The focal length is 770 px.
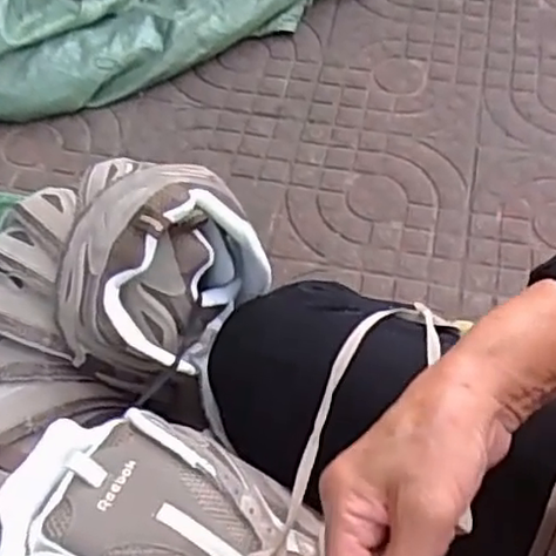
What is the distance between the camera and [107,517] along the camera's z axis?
1.418 feet

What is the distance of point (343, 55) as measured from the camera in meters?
1.20

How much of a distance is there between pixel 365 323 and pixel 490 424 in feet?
0.62

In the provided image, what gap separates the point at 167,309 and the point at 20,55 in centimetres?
64.9

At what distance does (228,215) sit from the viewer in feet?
1.81

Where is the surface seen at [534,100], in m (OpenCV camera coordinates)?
(0.382, -0.264, 1.142)

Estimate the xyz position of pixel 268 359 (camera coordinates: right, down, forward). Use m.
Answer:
(-0.007, 0.056, 0.536)

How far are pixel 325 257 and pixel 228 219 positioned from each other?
0.45 metres

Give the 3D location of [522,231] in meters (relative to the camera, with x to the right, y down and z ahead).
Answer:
(0.322, -0.061, 1.011)

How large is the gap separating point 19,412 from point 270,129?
25.72 inches

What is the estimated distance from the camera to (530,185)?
1052 mm

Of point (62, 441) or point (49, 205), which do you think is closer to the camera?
point (62, 441)

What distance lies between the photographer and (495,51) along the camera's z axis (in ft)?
3.94

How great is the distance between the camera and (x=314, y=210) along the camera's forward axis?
103.8cm

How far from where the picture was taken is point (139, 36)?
3.684 ft

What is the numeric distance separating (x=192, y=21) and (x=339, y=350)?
30.35 inches

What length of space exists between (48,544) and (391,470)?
20.1 cm

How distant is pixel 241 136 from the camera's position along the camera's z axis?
110.4cm

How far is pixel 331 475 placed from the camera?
1.146ft
